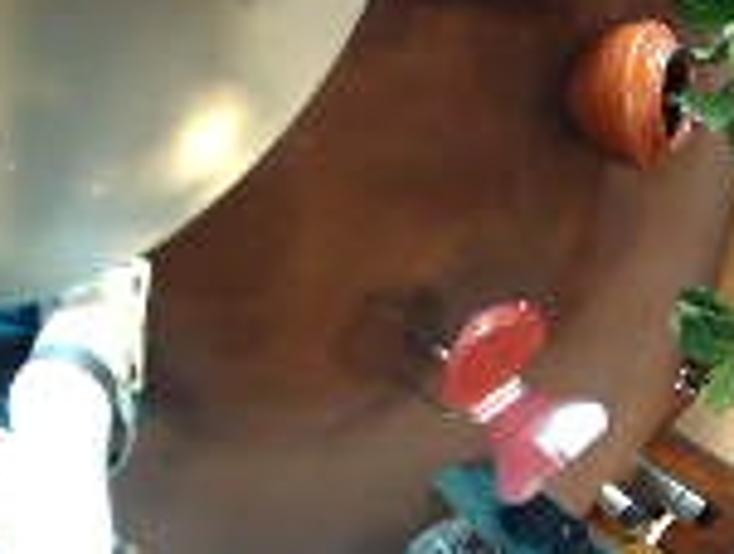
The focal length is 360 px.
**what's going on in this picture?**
it's a blurry view of a brown surface with a potted plant, a red and pink object, some more greenery, and big grey and white shapes along the left side.

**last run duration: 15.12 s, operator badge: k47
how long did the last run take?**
the last run took 15.12 s.

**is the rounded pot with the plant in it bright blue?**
no, it's orange

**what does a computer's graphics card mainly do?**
renders images for the display

**How far off is the spot at 644,366 from whoever took this picture? No need to be exact.**
Roughly 3.3 meters from the viewpoint.

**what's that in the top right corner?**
a plant in a pot

